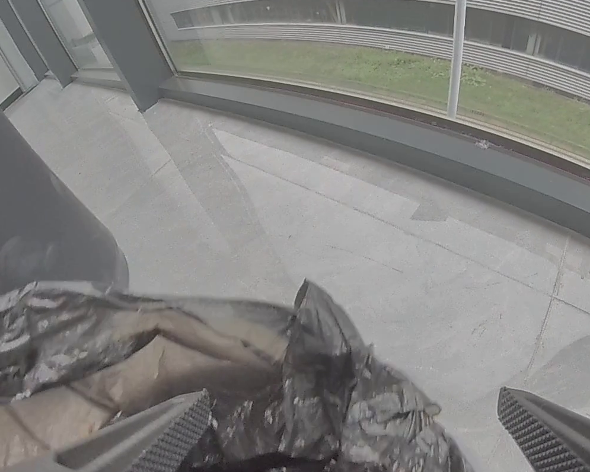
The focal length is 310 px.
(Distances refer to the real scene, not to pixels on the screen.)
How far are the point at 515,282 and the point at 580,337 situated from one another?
0.391 ft

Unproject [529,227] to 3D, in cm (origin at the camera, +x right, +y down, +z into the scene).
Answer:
(34.8, -1.4, 37.3)

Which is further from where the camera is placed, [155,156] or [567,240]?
[155,156]

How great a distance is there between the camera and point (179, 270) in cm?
49.9

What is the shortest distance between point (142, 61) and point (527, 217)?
1.029m

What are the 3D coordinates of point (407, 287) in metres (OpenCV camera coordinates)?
(0.151, 0.070, 0.391)

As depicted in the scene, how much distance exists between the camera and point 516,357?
298mm

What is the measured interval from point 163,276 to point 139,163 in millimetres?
367

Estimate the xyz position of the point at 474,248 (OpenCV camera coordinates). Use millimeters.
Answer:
(256, 18, 389)

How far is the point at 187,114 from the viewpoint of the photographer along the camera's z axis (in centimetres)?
79.7

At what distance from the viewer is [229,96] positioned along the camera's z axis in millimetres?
708

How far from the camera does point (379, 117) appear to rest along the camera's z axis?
20.69 inches

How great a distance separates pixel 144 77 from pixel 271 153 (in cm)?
56.0

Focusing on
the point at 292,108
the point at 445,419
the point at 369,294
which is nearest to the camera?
the point at 445,419

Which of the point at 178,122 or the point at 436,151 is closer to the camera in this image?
the point at 436,151

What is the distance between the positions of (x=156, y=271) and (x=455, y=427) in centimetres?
50.0

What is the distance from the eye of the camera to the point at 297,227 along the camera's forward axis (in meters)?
0.491

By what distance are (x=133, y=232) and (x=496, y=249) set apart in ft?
2.101

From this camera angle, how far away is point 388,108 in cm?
52.8

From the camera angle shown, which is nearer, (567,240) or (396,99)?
(567,240)

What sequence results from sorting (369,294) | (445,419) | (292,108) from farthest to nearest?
(292,108) → (369,294) → (445,419)

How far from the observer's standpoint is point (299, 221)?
49.7 cm

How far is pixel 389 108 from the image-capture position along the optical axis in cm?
52.6
